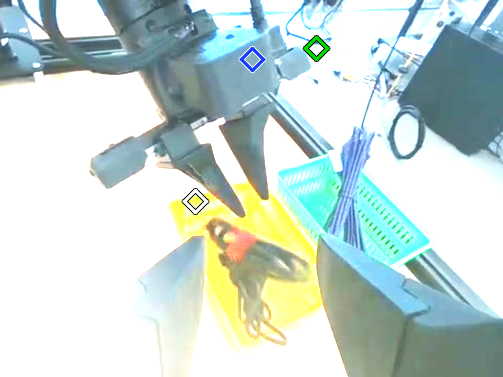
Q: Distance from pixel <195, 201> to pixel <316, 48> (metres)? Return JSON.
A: {"answer_m": 2.771}
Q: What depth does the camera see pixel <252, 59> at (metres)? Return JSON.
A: {"answer_m": 0.187}
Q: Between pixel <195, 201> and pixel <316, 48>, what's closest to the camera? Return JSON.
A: {"answer": "pixel <195, 201>"}
